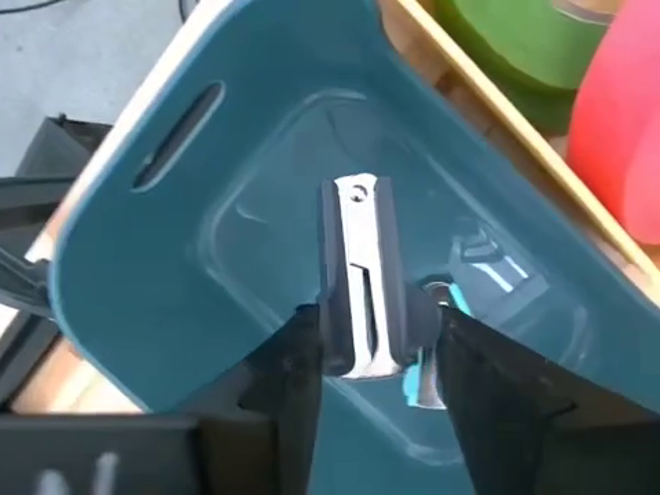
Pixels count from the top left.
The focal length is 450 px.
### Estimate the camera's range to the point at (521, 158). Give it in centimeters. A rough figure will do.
15

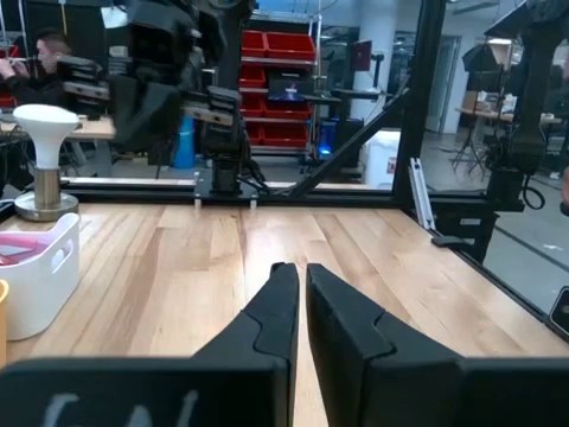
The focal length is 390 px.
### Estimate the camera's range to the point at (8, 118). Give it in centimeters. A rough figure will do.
203

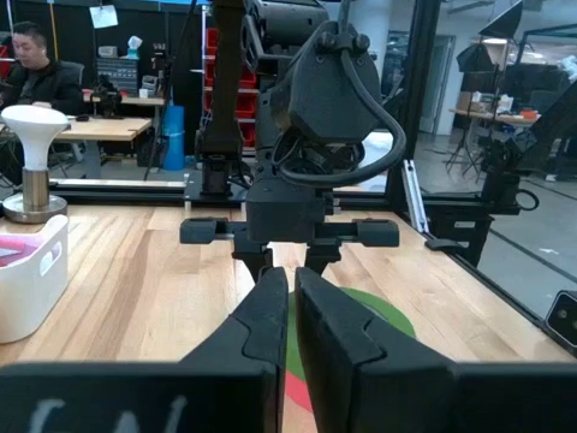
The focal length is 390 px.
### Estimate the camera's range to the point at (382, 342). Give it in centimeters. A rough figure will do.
7

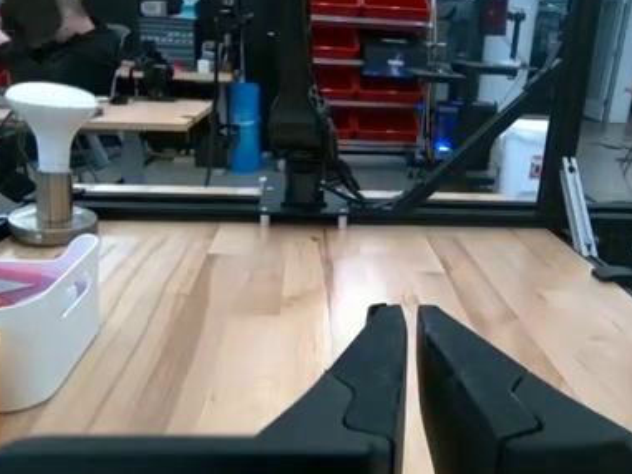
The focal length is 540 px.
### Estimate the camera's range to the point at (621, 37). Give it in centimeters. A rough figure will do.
382

